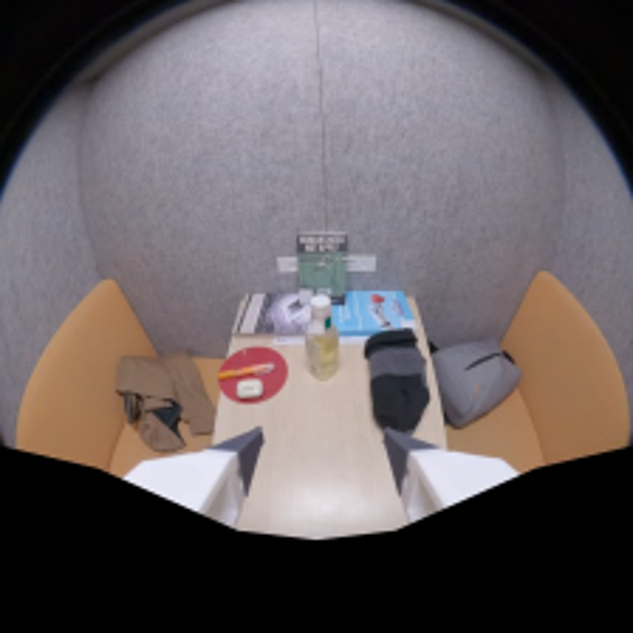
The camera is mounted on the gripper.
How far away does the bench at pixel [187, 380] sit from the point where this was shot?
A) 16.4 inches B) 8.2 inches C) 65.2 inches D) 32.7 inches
D
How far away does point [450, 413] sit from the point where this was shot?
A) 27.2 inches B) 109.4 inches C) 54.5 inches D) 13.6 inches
A
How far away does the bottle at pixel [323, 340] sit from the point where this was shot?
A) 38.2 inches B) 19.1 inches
B
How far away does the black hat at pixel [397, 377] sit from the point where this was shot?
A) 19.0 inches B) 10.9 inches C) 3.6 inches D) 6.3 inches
A
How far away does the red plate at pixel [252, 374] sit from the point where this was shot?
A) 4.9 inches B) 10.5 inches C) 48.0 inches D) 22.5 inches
D
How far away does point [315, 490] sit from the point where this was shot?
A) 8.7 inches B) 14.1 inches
B
